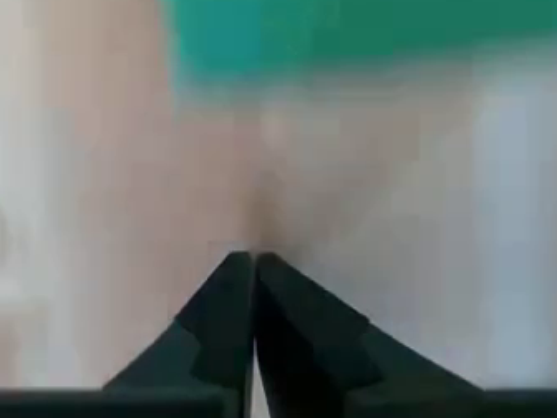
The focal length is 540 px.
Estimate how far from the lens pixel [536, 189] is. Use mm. 107 mm.
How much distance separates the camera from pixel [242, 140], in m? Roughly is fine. 0.11 m.
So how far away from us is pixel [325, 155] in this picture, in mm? 110 mm.
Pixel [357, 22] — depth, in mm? 105 mm.
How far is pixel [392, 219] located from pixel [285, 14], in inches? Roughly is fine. 2 in.
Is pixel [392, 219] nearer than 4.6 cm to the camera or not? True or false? False.
